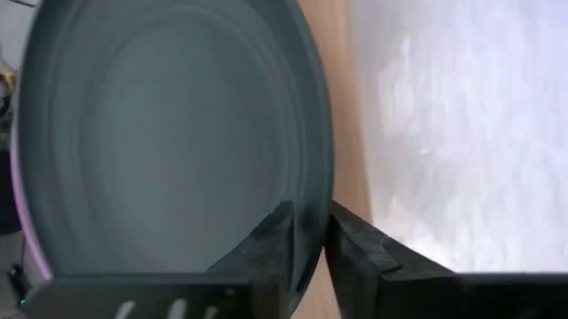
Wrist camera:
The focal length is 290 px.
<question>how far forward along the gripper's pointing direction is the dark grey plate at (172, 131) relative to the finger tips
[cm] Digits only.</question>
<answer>4</answer>
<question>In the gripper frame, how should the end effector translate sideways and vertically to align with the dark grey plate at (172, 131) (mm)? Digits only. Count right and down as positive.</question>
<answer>[-67, -21]</answer>
